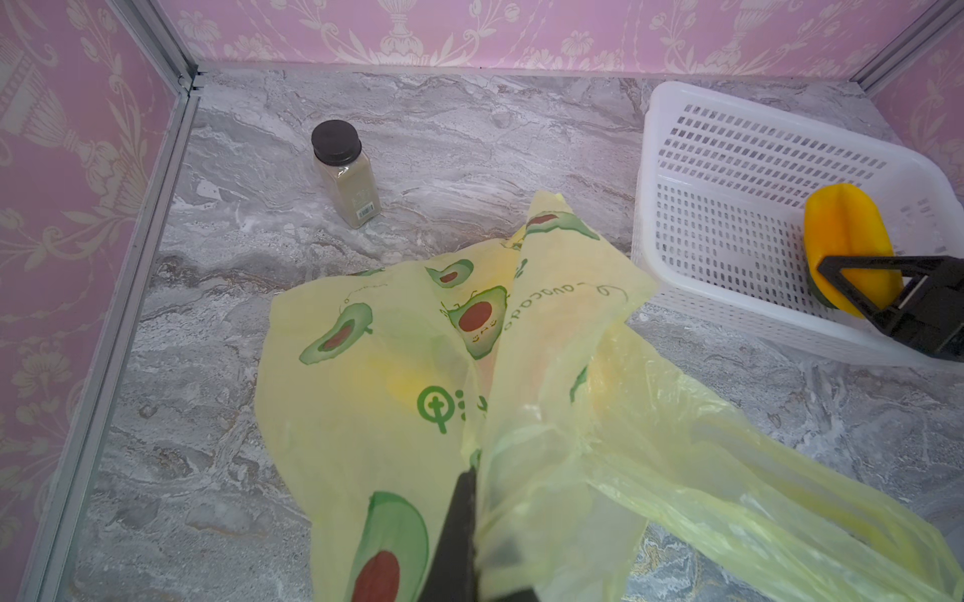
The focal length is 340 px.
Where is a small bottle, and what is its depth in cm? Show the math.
Pixel: (343, 161)
Edge pixels: (325, 181), (370, 163)
Size in the image = sqrt((370 - 325)^2 + (181 - 163)^2) = 48 px
Real size ≈ 4.6 cm
Distance from the camera = focal length * real size / size in the image = 340 * 4.6 / 48 = 32.6 cm
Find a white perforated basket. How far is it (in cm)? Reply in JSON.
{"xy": [738, 159], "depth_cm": 44.3}
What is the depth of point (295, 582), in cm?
27.3
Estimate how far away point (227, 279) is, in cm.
36.3
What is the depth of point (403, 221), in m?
0.413
